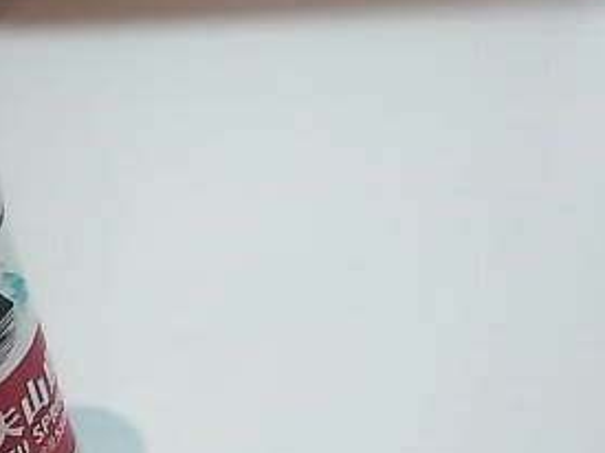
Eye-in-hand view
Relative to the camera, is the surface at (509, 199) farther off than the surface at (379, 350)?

Yes.

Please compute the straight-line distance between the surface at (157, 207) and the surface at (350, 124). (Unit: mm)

Around 118 mm.

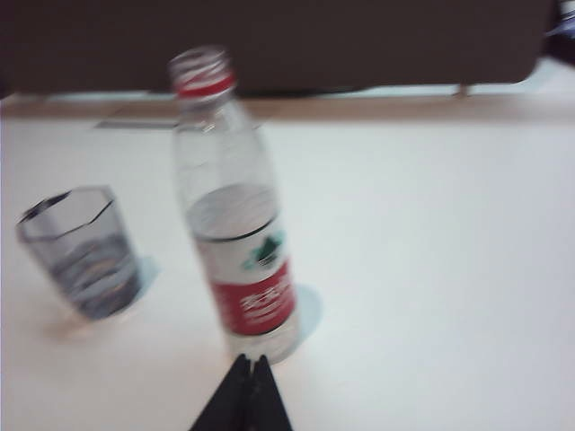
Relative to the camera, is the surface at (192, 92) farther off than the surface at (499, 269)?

No.

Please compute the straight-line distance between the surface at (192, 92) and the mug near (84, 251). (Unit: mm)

Around 209 mm.

